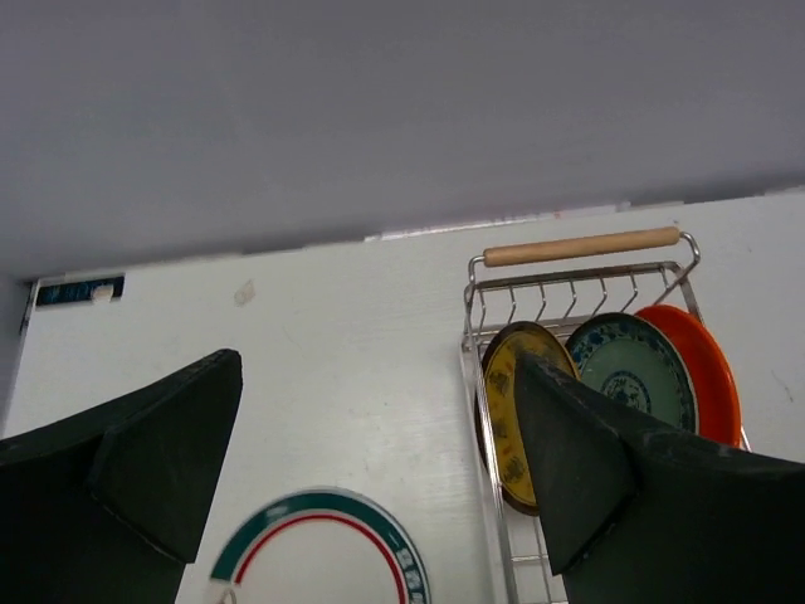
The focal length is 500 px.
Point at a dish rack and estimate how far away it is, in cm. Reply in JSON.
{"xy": [560, 301], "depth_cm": 53.2}
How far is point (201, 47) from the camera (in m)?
0.362
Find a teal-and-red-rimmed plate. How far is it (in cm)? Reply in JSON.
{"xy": [320, 544], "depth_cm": 46.0}
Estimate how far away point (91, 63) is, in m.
0.365
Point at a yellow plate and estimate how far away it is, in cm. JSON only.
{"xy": [518, 336], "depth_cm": 41.0}
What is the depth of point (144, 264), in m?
0.604
